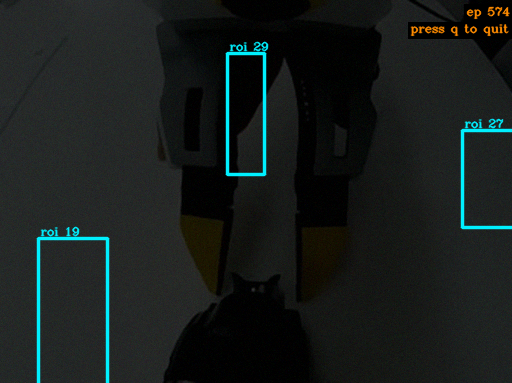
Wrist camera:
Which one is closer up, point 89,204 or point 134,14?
Point 89,204 is closer to the camera.
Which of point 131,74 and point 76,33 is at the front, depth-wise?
Point 131,74 sits closer.
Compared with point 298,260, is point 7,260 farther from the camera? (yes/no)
Yes.
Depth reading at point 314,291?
About 0.159 meters.
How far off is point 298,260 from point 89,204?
About 0.149 meters apart.
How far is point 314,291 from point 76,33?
Best guess: 0.453 meters.
